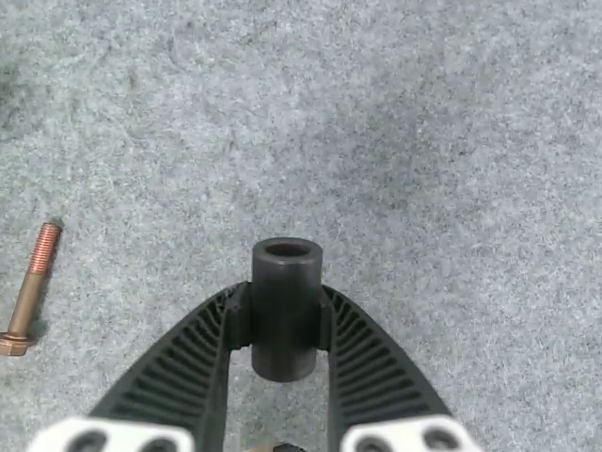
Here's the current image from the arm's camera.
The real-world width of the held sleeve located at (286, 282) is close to 2cm.
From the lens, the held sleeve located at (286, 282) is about 12cm away.
